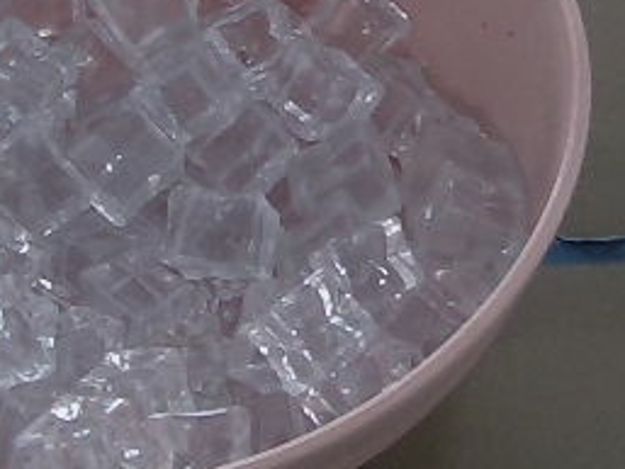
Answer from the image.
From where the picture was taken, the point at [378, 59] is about 30.7 centimetres away.
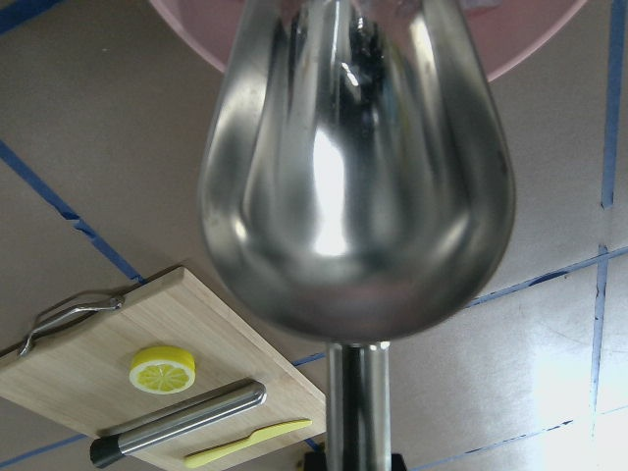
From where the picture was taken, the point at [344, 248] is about 9.6 centimetres away.
